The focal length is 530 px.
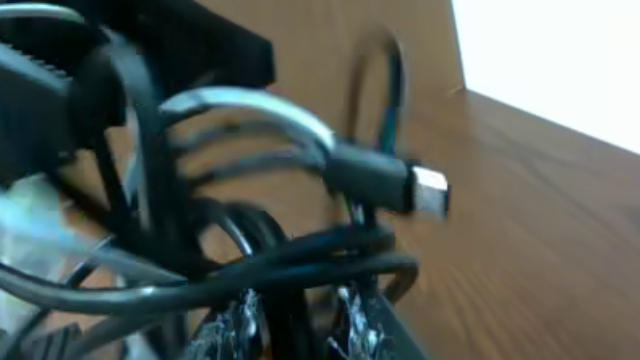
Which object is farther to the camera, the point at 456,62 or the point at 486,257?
the point at 456,62

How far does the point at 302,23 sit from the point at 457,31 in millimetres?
314

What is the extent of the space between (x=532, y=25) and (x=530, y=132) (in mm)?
164

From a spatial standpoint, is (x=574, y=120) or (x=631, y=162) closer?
(x=631, y=162)

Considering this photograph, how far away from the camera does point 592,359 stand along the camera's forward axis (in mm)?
452

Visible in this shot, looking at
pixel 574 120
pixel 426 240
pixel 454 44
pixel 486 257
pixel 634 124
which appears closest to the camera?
pixel 486 257

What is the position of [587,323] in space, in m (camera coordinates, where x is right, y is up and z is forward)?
(0.233, -0.124, 0.484)

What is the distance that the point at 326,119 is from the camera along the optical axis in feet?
3.350

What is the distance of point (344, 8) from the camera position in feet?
3.128

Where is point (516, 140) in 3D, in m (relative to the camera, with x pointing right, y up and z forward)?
(0.300, 0.063, 0.825)

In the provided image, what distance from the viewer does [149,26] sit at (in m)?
0.205

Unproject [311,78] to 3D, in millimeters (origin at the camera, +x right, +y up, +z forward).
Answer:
(-16, 192, 986)

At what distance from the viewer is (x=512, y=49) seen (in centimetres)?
88.1

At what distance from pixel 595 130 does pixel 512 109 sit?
0.590ft

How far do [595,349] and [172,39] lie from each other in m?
0.430

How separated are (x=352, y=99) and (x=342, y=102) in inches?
0.80

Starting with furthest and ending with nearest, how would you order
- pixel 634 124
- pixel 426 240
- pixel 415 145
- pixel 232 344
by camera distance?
pixel 415 145 > pixel 634 124 > pixel 426 240 > pixel 232 344

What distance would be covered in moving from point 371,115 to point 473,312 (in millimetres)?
577

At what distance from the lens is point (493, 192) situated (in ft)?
2.327

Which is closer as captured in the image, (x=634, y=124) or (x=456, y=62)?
(x=634, y=124)

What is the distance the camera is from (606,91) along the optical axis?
0.715 meters

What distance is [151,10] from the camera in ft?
0.658

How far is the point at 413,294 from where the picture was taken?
1.881 ft
